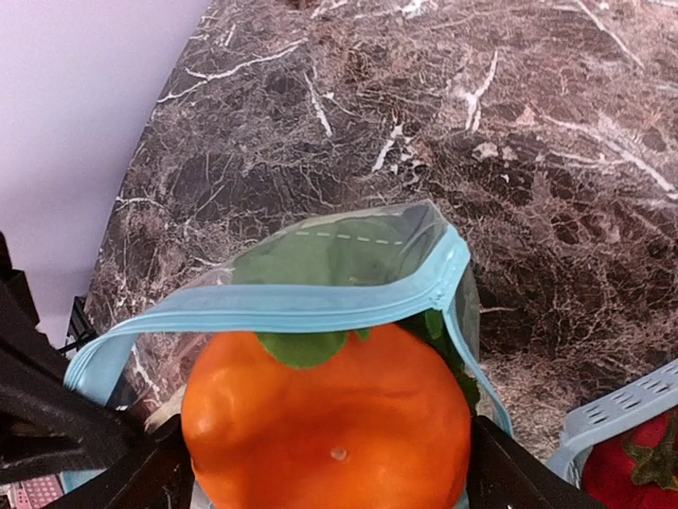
The estimated depth of the orange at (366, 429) from the camera is 0.074 meters.
For a straight-on approach to the orange, shift the end effector 0.008 meters right and 0.020 meters up.
